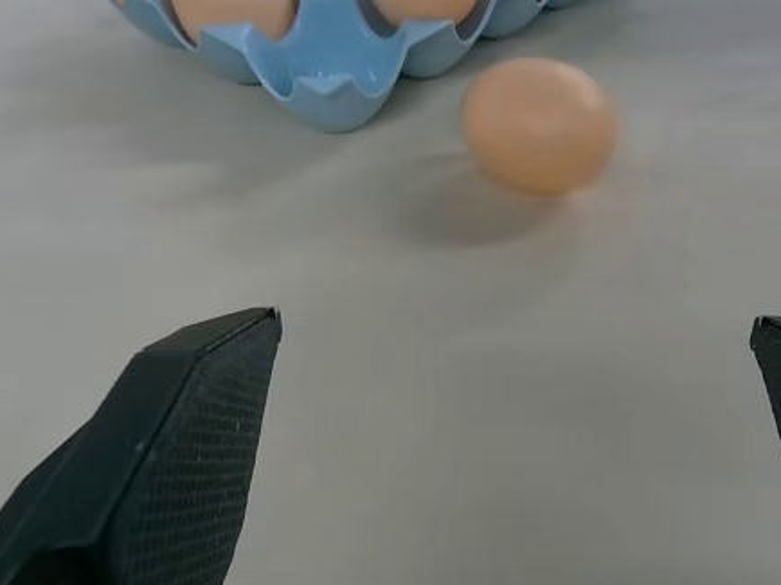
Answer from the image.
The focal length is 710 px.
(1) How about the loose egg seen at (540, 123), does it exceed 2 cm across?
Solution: yes
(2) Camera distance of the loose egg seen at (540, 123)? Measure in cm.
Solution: around 19.7 cm
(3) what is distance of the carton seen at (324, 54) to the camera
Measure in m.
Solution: around 0.243 m
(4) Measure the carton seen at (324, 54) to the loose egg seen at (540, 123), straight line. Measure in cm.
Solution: around 8.9 cm
